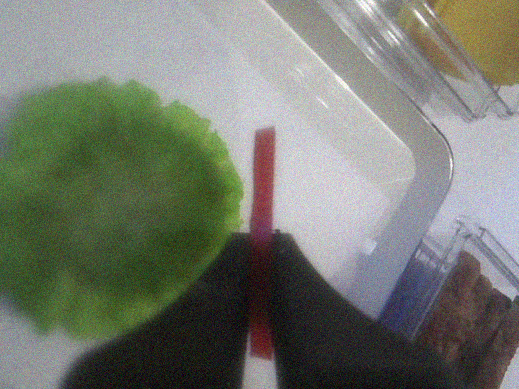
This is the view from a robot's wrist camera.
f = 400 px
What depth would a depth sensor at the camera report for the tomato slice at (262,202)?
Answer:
approx. 115 millimeters
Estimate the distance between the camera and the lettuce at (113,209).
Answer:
approx. 187 millimeters
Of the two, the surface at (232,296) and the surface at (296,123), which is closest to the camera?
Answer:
the surface at (232,296)
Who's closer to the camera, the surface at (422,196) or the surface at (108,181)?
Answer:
the surface at (108,181)
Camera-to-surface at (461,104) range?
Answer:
approx. 238 millimeters
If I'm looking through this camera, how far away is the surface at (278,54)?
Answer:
approx. 238 millimeters
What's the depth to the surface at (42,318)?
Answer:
approx. 176 millimeters
